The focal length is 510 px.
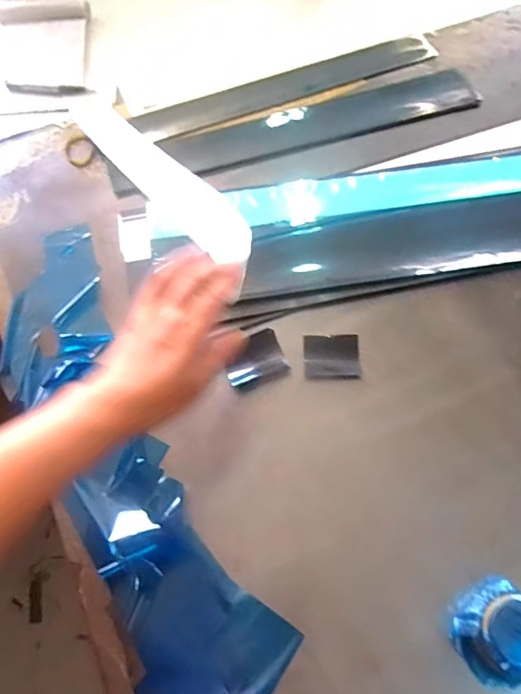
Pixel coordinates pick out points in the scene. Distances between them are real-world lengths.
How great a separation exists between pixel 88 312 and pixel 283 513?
0.307 meters

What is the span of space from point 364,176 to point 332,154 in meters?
0.054

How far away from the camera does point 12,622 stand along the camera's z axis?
1158 millimetres

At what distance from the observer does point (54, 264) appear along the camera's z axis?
0.610 meters

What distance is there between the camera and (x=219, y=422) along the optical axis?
0.526m

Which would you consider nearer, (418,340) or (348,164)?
(418,340)

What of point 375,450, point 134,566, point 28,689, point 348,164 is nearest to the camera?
point 134,566

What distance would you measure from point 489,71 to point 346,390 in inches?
20.09

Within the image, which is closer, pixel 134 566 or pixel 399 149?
pixel 134 566

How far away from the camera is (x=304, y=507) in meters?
0.498

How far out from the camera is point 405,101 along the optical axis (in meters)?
0.685

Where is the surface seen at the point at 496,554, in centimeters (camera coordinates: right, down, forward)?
(22.0, 19.4, 47.5)

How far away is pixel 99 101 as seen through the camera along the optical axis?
70.9 cm

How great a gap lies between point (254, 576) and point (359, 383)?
0.711 ft

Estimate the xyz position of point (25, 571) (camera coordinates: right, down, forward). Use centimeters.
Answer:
(-55.0, 52.5, 118.8)

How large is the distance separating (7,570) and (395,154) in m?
1.185

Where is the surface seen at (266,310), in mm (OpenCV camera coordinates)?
(7, -40, 563)

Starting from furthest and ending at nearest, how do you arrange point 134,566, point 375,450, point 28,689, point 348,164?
point 28,689 > point 348,164 > point 375,450 > point 134,566

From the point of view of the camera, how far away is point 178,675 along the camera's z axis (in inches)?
16.87

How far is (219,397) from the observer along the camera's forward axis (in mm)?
530

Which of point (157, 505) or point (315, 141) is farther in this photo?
point (315, 141)

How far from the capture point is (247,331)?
549mm

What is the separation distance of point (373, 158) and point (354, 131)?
0.052 meters
